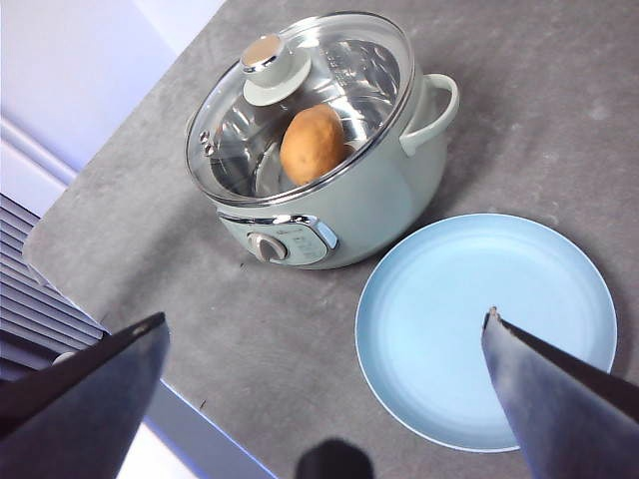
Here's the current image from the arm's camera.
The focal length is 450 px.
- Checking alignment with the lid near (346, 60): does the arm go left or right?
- Right, I think.
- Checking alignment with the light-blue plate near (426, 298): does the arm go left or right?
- Right, I think.
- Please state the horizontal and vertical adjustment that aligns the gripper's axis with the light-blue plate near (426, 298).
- The gripper should go 92 millimeters to the right and 129 millimeters down.
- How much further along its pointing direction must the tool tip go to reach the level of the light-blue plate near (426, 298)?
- 249 millimeters along the approach axis.
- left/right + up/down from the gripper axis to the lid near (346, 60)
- Aligning the claw with the lid near (346, 60) in the gripper frame takes 21 millimeters to the right and 75 millimeters up.
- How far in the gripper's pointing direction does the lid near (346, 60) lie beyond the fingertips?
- I'd say 381 millimeters.
